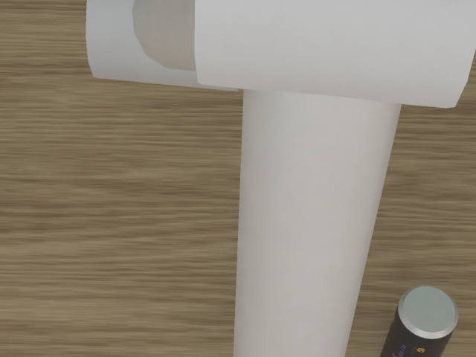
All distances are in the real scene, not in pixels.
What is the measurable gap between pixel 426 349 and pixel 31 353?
0.392 metres

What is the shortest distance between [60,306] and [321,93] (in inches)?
24.75

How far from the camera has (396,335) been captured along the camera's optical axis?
78.3 centimetres

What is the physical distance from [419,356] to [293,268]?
15.13 inches

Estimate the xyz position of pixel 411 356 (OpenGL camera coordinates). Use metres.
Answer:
(0.157, -0.161, -0.784)

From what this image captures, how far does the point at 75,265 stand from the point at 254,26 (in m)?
0.664

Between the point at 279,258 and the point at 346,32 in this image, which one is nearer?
the point at 346,32

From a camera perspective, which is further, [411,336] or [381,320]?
[381,320]

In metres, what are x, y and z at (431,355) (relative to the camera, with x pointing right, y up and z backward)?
(0.174, -0.160, -0.780)

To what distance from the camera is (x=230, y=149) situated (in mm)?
1029

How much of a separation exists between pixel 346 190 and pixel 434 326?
39.6cm

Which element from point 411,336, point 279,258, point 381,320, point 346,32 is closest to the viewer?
point 346,32

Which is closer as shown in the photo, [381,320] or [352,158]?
[352,158]

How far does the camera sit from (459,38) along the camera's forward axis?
30.9cm

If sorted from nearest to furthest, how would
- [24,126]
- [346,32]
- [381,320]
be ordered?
1. [346,32]
2. [381,320]
3. [24,126]

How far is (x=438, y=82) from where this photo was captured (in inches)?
12.74

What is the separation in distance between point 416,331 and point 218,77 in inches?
18.66

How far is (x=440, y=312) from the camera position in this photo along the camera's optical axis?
0.760m

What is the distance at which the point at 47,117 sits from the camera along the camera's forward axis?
41.52 inches

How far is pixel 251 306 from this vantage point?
0.486 meters

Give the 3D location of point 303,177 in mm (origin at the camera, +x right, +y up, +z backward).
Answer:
(29, 1, -387)

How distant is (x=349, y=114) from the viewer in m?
0.358

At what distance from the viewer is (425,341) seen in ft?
2.477
